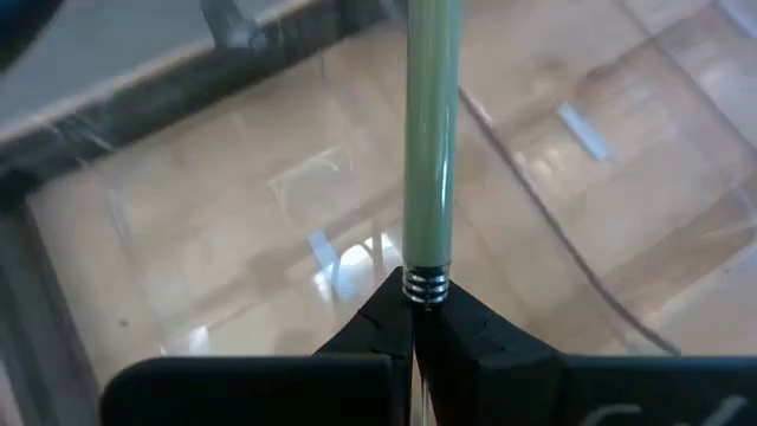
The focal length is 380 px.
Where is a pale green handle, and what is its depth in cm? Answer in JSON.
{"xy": [429, 142], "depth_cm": 8.1}
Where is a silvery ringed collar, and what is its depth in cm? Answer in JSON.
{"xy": [427, 284], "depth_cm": 8.7}
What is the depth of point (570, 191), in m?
0.210
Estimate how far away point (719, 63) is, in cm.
23.6
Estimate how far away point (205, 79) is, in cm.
20.6
